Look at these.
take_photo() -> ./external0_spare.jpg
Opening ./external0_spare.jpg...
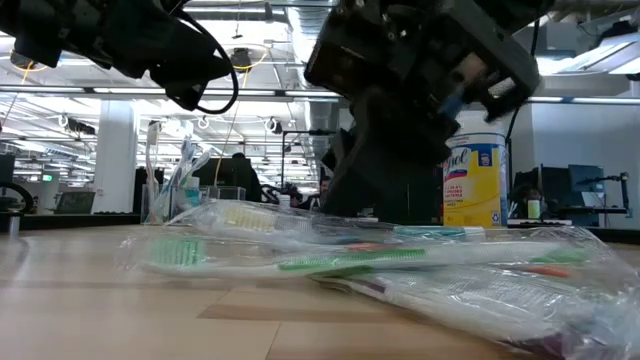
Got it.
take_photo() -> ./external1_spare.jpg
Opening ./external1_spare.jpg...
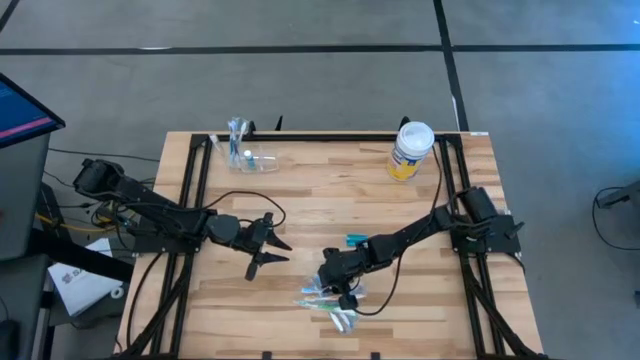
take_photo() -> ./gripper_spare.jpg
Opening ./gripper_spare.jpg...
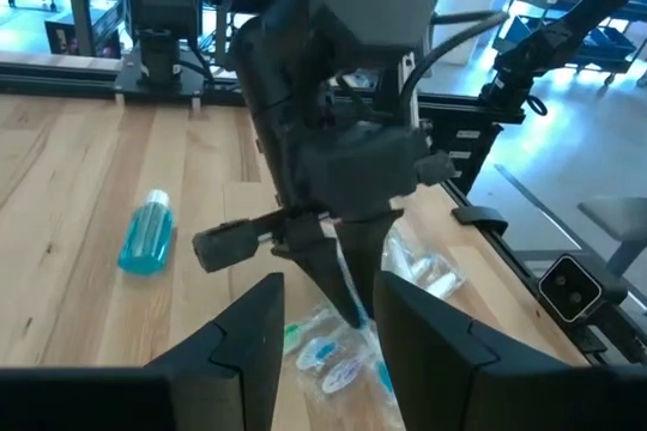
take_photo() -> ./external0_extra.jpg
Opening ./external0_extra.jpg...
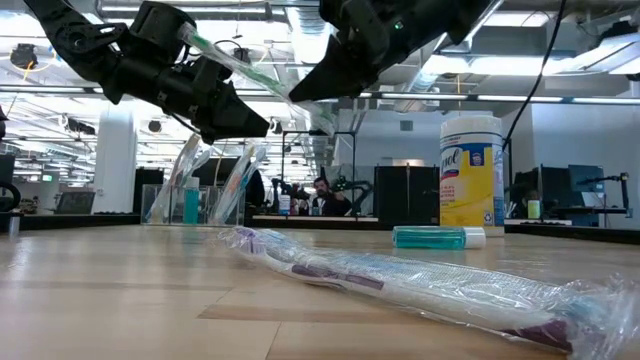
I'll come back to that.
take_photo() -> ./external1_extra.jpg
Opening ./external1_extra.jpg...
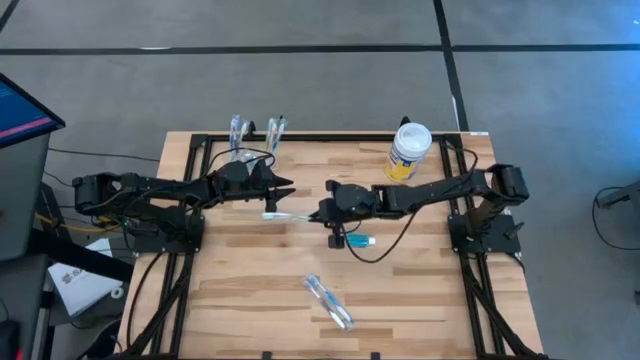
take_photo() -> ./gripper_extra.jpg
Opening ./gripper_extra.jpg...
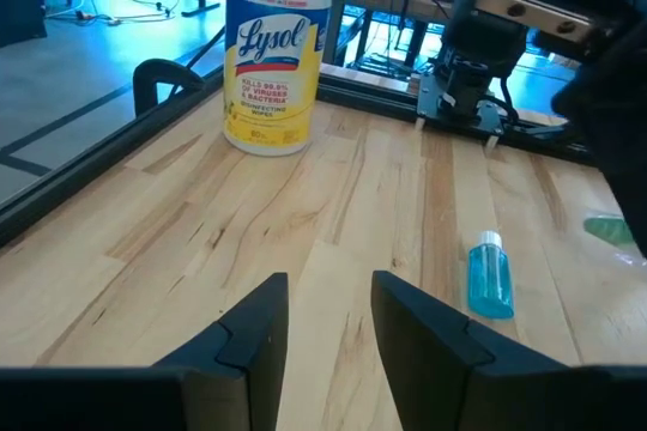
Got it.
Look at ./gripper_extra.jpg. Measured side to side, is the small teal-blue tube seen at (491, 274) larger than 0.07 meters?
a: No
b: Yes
a: No
